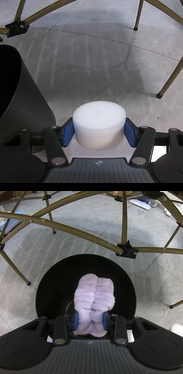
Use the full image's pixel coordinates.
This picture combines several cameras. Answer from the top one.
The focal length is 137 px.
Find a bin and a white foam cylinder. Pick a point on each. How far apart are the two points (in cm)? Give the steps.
Bin: at (25, 106), depth ~ 21.6 cm
White foam cylinder: at (99, 123), depth ~ 11.2 cm
Offset in the image plane ~ 13.1 cm
Depth offset = 21.6 - 11.2 = 10.4 cm
Distance = sqrt(offset in the image plane**2 + depth offset**2) = sqrt(13.1**2 + 10.4**2) = 16.7 cm
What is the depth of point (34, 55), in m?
0.586
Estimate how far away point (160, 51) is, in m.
0.634
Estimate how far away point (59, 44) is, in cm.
62.7
